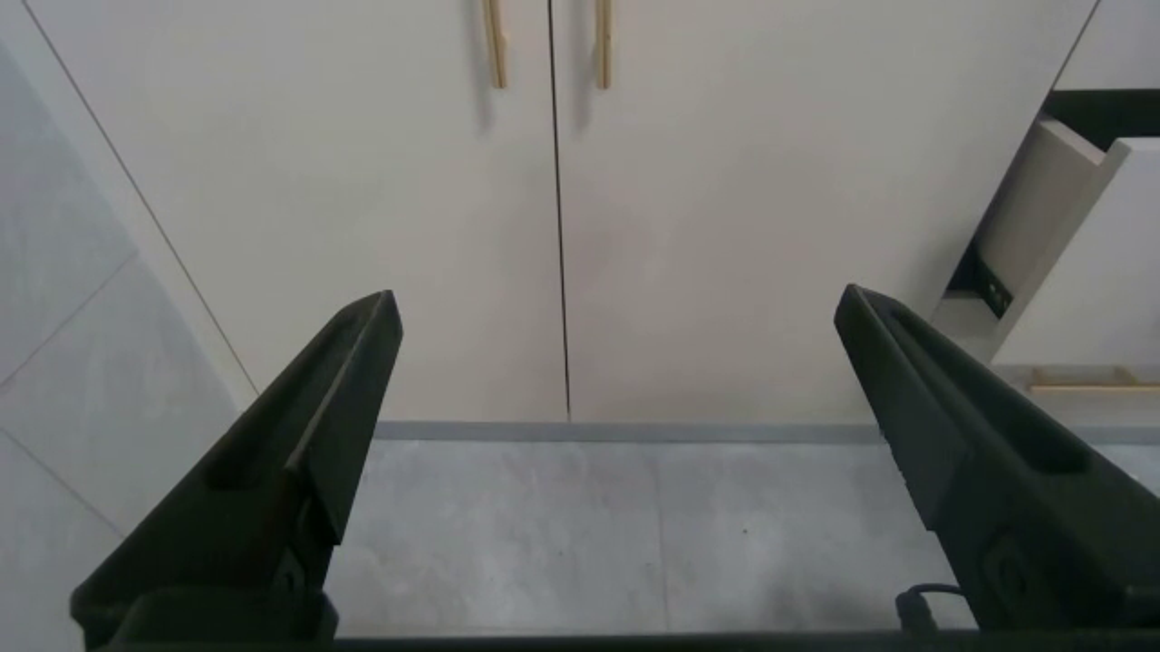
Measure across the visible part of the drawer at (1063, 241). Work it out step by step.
Physical size ~ 24.1 cm
Endpoints: (1063, 93), (1063, 364)
Size in pixels = 364 - 93 = 271 px
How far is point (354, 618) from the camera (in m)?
0.686
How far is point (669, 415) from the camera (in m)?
0.745
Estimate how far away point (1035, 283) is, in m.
0.482
